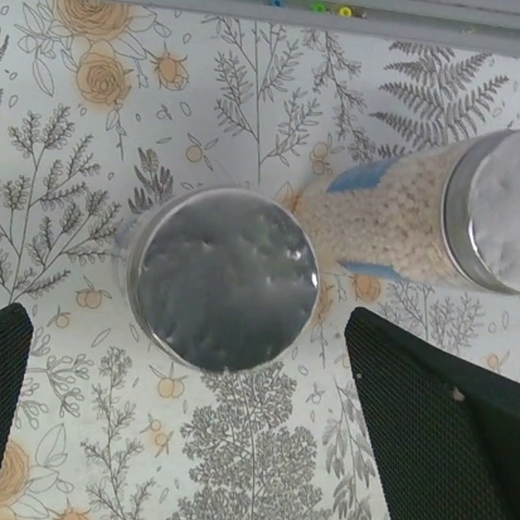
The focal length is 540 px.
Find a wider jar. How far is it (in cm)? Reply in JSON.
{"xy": [471, 214], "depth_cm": 17.7}
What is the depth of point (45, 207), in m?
0.29
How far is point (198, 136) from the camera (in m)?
0.31
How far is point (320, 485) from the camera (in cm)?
33.3
